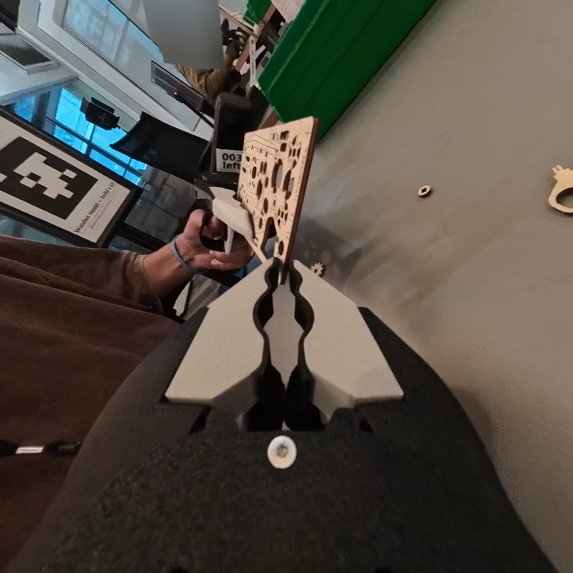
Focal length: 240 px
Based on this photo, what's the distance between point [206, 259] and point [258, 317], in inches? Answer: About 10.8 in
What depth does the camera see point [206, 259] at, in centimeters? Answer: About 34.5 cm
